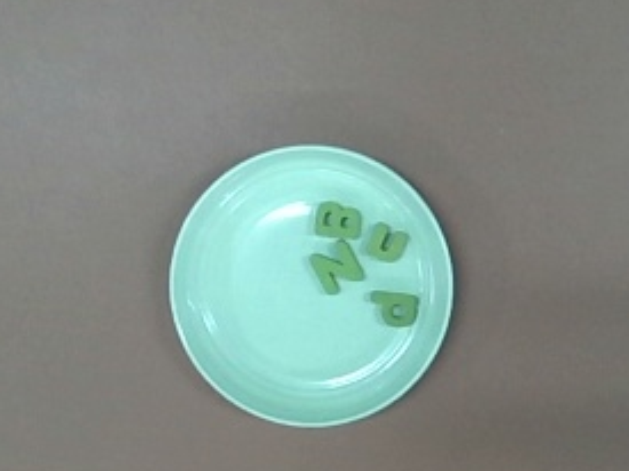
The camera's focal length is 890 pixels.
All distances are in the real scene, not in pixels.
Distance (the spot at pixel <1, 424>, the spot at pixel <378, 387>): 290 mm
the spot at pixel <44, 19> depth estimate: 647 mm
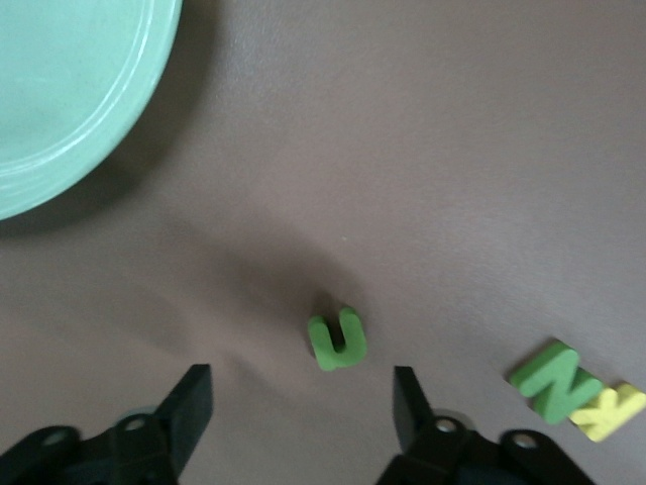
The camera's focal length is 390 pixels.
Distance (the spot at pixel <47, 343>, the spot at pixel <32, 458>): 96 mm
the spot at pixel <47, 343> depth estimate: 174 mm
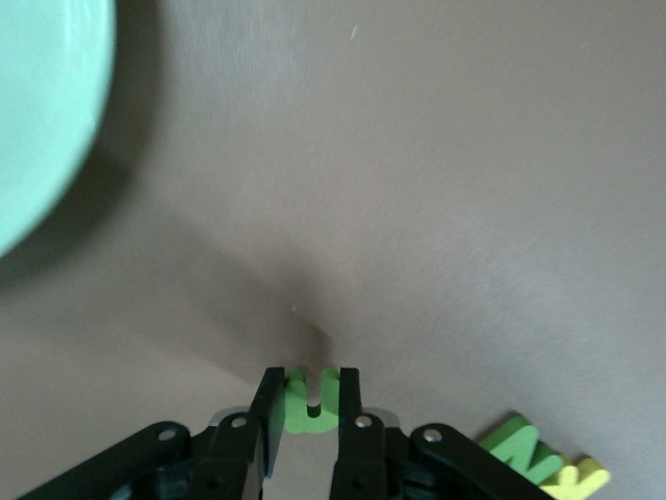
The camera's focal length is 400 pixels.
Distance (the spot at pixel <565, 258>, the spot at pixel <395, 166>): 82 mm
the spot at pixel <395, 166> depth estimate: 156 mm
